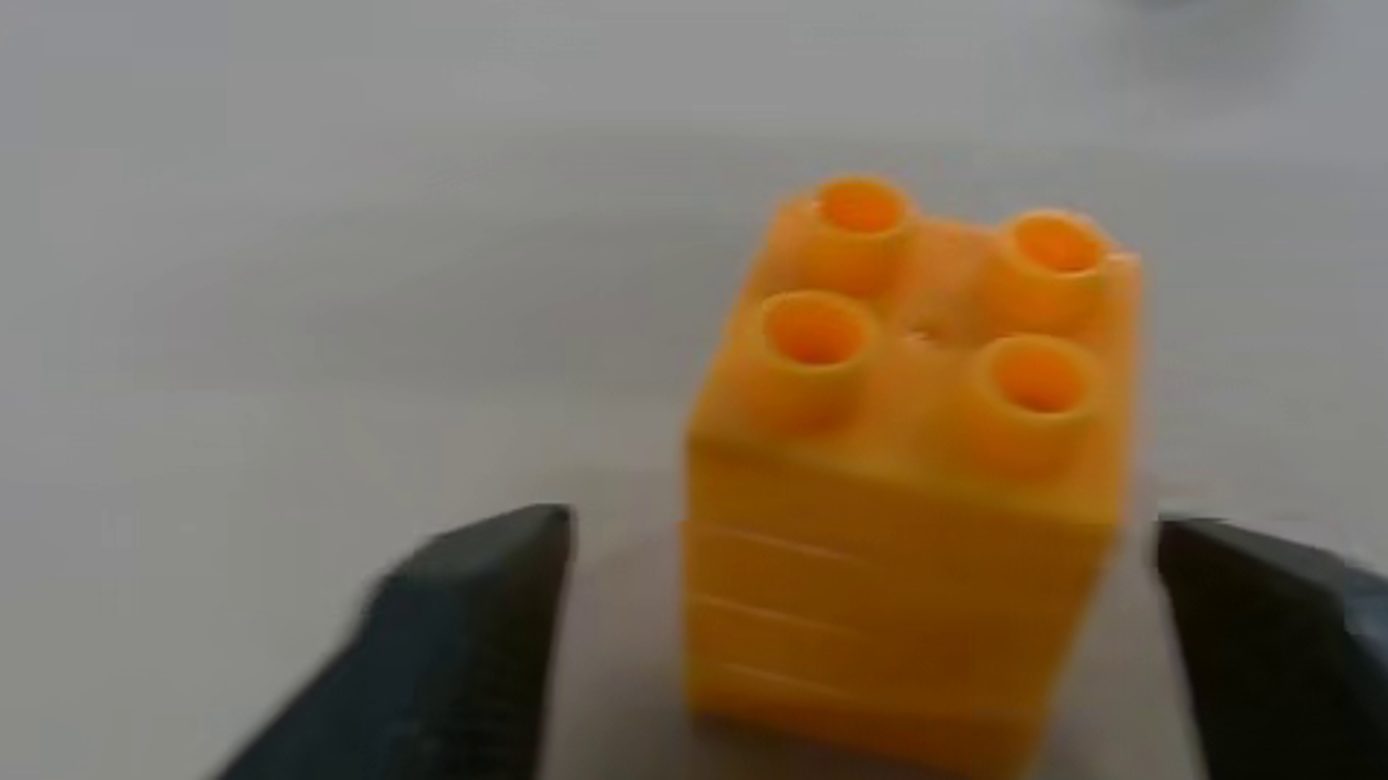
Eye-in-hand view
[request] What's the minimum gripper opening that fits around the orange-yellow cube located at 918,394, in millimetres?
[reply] 32
